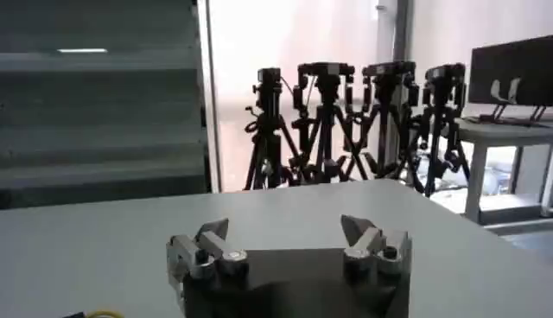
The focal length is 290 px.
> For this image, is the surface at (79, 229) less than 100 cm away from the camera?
yes
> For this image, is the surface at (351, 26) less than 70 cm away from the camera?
no
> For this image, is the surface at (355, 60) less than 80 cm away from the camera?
no
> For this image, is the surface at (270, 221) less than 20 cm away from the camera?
no
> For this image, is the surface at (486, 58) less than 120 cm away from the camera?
no
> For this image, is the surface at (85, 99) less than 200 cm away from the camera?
yes
